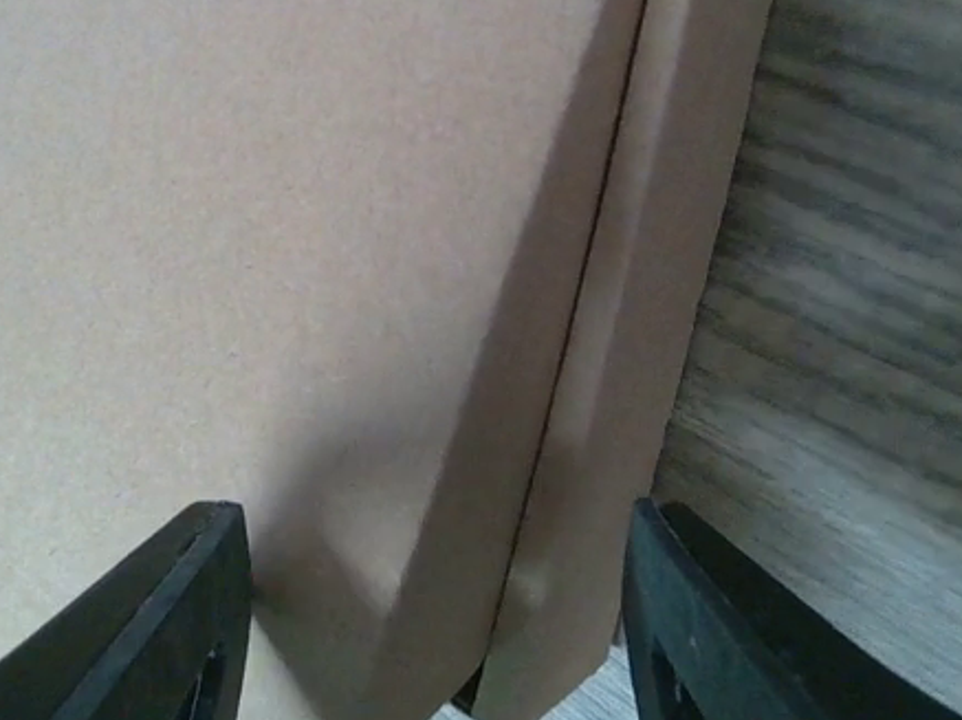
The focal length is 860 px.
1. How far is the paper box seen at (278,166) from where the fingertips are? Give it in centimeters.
About 5.1 centimetres
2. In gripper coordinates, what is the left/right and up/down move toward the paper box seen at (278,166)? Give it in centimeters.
Left 2.1 centimetres / up 3.3 centimetres
